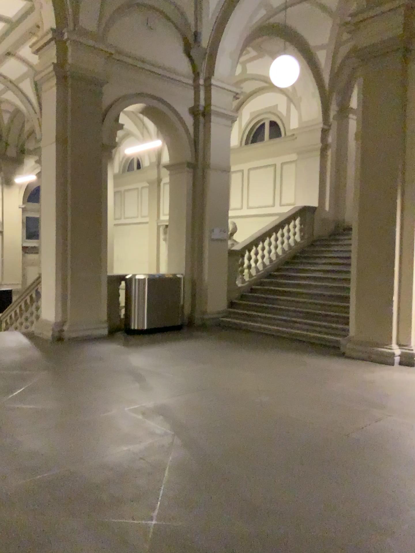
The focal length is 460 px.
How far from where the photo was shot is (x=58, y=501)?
2.53m

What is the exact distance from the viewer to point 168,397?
4.37 metres

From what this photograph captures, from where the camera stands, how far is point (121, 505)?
2.51 metres

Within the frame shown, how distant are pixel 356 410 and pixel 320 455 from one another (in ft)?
3.53

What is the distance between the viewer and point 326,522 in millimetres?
2398

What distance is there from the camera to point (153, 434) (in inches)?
137

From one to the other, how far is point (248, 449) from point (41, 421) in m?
1.69

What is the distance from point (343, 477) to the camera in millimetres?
2875

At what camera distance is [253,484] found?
276 cm

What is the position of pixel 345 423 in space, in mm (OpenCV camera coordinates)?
(1143, 1257, 3789)

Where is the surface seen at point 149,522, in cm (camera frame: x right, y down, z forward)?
(-29, 129, 236)

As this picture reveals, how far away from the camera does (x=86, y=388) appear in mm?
4574

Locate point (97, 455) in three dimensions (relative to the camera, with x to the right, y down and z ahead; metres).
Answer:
(-0.74, 1.25, 3.11)

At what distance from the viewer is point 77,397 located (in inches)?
170
